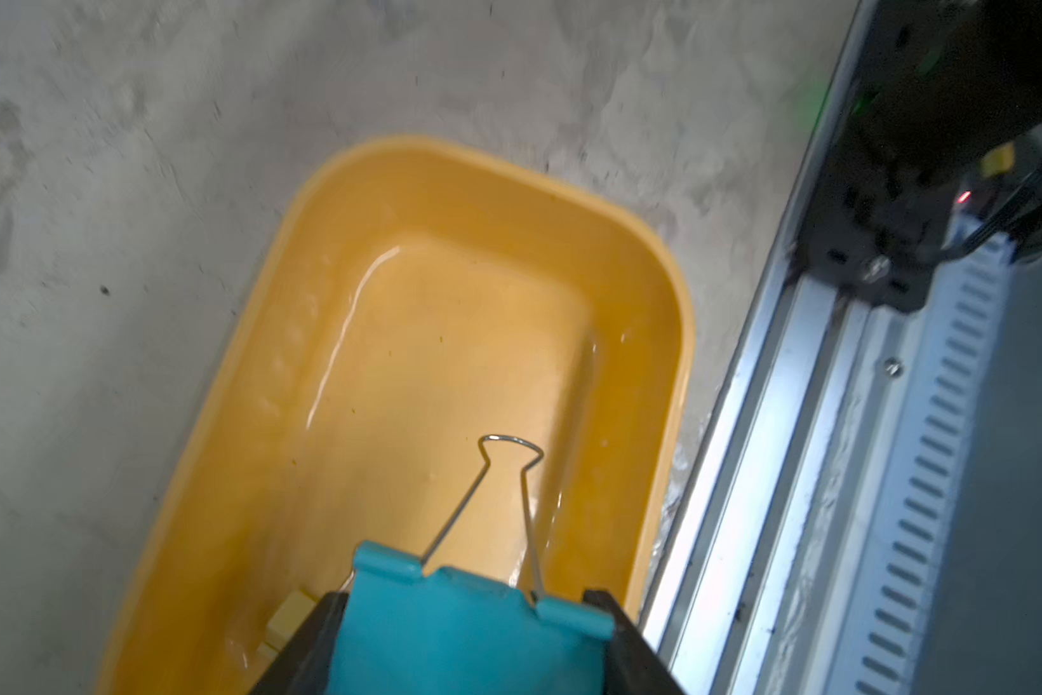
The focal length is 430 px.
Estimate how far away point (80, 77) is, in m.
0.241
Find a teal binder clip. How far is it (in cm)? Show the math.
Location: (482, 668)
Edge pixels: (354, 566), (612, 617)
Apparent size = sqrt((612 - 354)^2 + (617 - 566)^2) = 263 px
True size ≈ 4.7 cm
Distance from the camera = focal length * true size / apparent size = 430 * 4.7 / 263 = 7.7 cm
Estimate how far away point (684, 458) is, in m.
0.227
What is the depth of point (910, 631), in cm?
21.5
